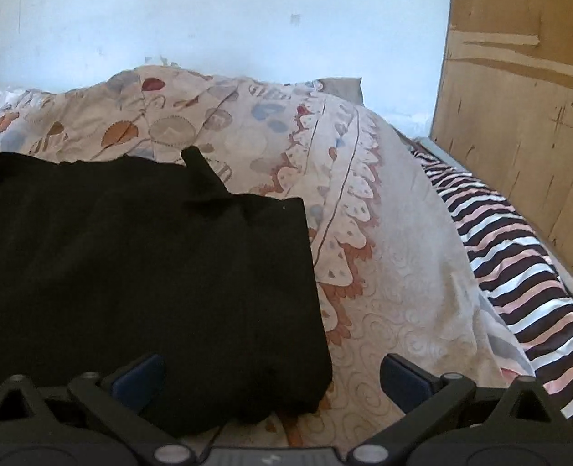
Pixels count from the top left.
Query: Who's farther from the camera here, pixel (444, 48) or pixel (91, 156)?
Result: Pixel (444, 48)
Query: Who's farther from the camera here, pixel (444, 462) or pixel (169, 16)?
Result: Pixel (169, 16)
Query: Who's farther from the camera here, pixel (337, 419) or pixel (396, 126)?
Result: Pixel (396, 126)
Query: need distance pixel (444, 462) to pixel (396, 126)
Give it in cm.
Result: 143.3 centimetres
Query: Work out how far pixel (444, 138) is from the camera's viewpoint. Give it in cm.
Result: 116.9 centimetres
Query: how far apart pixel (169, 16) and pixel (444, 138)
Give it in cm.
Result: 119.4 centimetres
